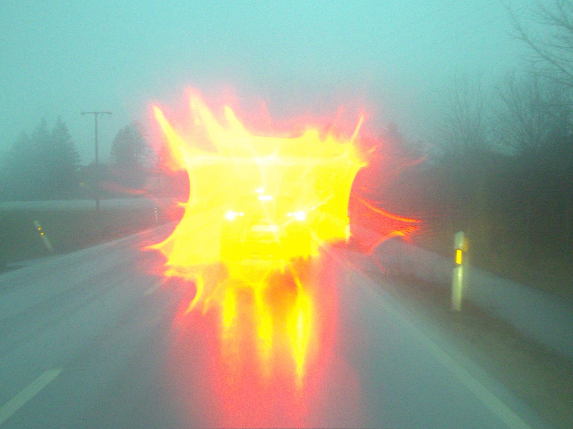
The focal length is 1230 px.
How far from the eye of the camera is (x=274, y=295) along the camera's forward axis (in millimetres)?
22519

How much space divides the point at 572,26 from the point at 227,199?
13.3 m

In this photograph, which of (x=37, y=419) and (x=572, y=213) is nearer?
(x=37, y=419)

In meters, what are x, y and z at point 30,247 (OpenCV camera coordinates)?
(-7.18, 0.94, 34.49)

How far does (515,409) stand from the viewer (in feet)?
28.6

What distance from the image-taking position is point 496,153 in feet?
194

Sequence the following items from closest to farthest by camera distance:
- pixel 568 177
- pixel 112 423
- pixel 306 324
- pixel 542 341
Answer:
pixel 112 423 < pixel 542 341 < pixel 306 324 < pixel 568 177

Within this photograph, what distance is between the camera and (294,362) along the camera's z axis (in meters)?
22.3

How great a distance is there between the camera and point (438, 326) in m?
15.0

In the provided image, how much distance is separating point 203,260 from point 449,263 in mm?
7114

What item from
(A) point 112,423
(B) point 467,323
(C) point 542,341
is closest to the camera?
(A) point 112,423

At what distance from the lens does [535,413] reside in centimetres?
926

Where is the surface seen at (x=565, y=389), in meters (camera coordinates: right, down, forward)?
(2.37, 1.48, 10.43)

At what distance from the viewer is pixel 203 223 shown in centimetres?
2258

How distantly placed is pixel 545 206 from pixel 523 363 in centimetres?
2331

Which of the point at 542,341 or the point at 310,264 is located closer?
the point at 542,341

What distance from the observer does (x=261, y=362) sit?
22.4 m

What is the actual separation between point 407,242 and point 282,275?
6.31 meters

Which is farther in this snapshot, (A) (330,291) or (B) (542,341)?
(A) (330,291)

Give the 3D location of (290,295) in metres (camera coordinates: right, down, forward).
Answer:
(0.07, 1.49, 22.63)

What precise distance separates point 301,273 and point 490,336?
8.39 meters

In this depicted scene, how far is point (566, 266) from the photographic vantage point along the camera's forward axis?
2864 cm

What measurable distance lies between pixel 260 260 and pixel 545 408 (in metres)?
13.5
